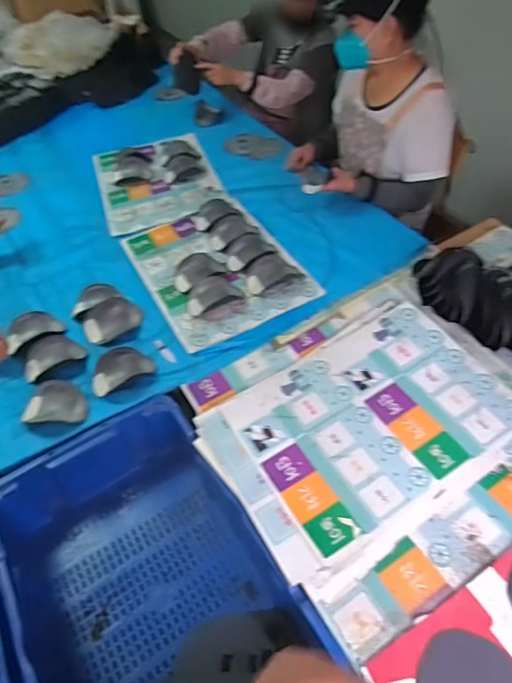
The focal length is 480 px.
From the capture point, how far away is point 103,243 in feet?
5.004

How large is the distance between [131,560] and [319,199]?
47.10 inches

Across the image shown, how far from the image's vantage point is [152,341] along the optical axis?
1211 millimetres

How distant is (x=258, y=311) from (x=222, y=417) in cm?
33.3

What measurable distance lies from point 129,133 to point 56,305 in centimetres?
110.0

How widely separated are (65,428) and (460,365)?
2.964 feet

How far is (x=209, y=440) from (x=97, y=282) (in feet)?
2.098

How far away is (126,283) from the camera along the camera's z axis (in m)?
1.361

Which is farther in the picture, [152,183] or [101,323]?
[152,183]

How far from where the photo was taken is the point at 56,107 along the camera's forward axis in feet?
7.197

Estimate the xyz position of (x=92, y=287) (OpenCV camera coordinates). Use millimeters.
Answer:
(-449, -148, 1324)

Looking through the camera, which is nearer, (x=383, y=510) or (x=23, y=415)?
(x=383, y=510)

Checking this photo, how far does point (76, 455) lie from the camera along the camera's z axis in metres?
1.064

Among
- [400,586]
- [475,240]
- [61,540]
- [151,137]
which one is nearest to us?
[400,586]

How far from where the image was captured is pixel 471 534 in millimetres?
854

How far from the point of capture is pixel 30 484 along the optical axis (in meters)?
1.020

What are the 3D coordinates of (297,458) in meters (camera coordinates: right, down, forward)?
(0.083, 0.235, 0.967)

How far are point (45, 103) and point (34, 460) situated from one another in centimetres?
180.8

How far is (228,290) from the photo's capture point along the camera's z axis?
131.1 centimetres

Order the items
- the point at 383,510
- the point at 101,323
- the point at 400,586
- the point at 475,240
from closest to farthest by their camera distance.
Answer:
the point at 400,586
the point at 383,510
the point at 101,323
the point at 475,240

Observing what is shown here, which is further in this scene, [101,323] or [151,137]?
[151,137]

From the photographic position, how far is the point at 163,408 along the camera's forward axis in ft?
3.642

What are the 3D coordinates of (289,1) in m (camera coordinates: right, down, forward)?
(0.140, -1.436, 2.037)
